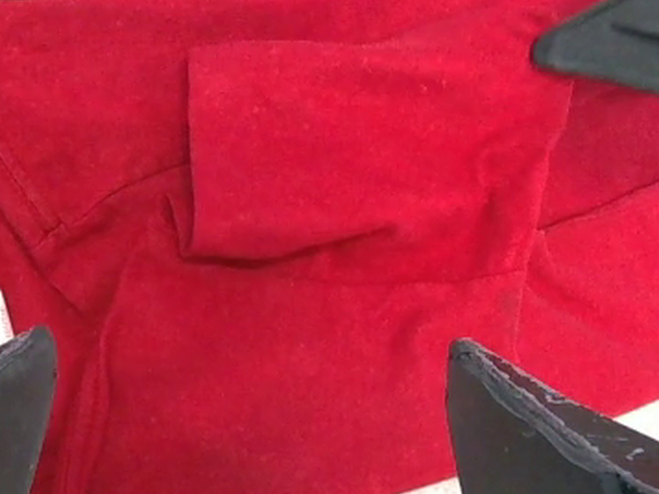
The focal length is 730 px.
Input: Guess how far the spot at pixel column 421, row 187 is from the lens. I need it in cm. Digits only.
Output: 33.1
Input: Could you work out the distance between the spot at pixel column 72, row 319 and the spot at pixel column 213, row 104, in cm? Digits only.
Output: 10.4
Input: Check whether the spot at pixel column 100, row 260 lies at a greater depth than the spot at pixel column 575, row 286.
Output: no
